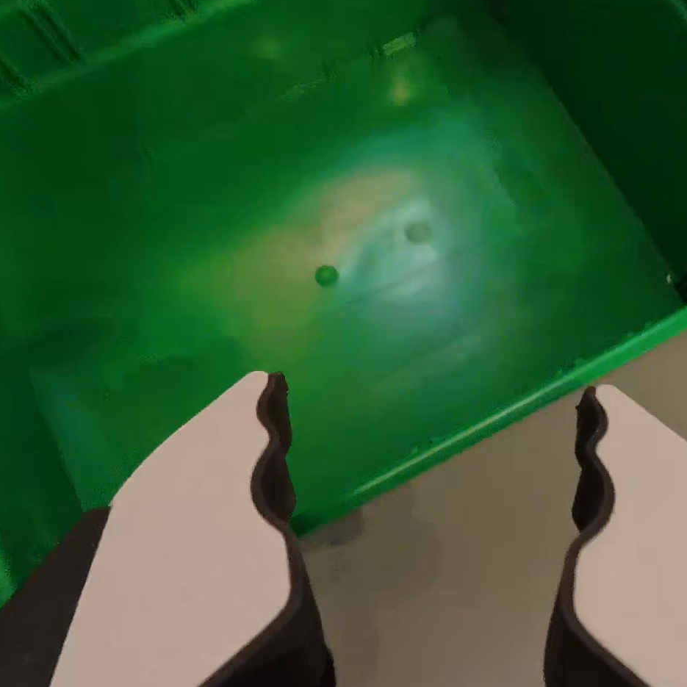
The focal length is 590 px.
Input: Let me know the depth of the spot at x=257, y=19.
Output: 10.5 inches
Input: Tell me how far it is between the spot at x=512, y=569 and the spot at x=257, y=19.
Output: 9.5 inches
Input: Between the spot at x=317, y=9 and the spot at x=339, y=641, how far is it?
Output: 10.0 inches
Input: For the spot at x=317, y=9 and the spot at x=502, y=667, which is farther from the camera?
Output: the spot at x=317, y=9
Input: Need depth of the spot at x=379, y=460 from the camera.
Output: 9.2 inches
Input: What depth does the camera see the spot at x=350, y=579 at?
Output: 8.7 inches
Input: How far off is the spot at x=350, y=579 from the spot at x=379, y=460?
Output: 1.9 inches
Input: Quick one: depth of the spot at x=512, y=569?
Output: 8.3 inches
